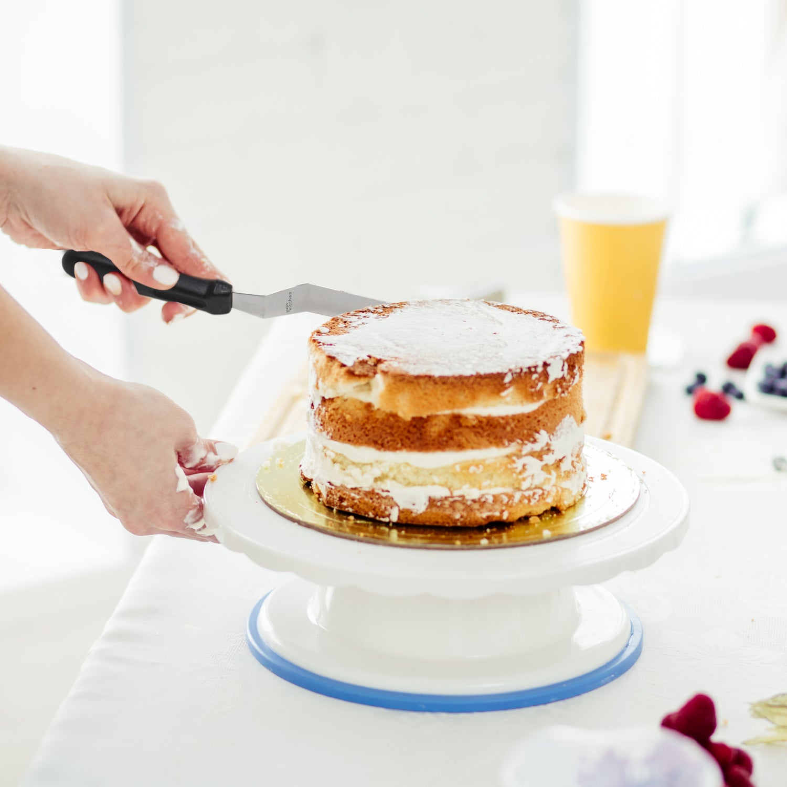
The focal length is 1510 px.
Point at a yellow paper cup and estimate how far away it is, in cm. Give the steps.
Position in the image: (612, 266)
Endpoints: (607, 195), (616, 351)
Span in the image = √((616 − 607)² + (351 − 195)²) = 156 px
Real span ≈ 13.3 cm
Depth = focal length × real span / span in the image = 1510 × 13.3 / 156 = 128.7 cm
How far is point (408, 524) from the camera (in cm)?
75.8
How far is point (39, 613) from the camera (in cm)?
157.1
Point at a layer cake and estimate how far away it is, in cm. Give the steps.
Position in the image: (445, 413)
Endpoints: (310, 413), (584, 413)
Span in the image = 584 − 310 = 274 px
Real span ≈ 13.8 cm
Depth = focal length × real span / span in the image = 1510 × 13.8 / 274 = 76.1 cm
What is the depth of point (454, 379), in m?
0.736
